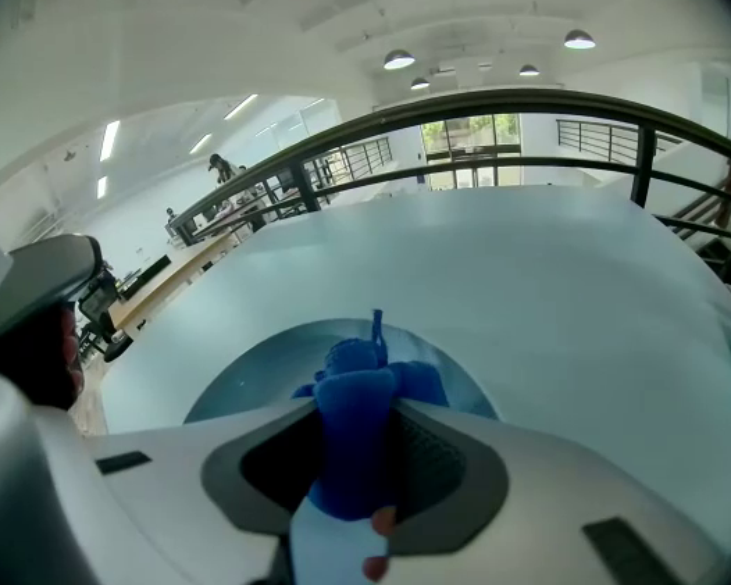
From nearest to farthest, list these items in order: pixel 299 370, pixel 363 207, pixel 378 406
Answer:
pixel 378 406 < pixel 299 370 < pixel 363 207

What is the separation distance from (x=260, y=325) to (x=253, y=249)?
0.41 metres

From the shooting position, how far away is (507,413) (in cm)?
12.4

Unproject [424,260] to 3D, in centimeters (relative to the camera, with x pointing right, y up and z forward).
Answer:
(8.8, 4.7, 30.2)

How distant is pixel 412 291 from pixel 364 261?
117 millimetres

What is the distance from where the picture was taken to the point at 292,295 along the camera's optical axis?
1.056 feet

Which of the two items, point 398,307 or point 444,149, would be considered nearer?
point 398,307

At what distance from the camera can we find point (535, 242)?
265 millimetres

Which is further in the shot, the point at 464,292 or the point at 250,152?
the point at 250,152

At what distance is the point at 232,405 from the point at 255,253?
489 millimetres

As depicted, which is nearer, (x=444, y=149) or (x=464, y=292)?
(x=464, y=292)

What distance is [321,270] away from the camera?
36.2 centimetres

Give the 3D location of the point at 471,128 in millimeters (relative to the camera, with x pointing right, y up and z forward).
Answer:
(3206, 4843, 4877)

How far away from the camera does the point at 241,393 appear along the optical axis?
17.7 cm

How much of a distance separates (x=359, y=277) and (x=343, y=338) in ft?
0.45

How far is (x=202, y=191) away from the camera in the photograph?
4.62m

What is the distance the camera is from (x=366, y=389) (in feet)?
0.30

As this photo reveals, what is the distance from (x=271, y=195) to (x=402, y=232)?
8.823 ft

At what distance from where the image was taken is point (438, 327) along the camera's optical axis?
204 mm

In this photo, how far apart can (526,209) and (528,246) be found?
16.7 cm

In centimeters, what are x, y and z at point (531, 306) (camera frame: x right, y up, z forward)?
(17.4, -1.4, 18.7)

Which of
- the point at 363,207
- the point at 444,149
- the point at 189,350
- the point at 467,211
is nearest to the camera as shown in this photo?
the point at 189,350

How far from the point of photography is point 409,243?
13.92 inches
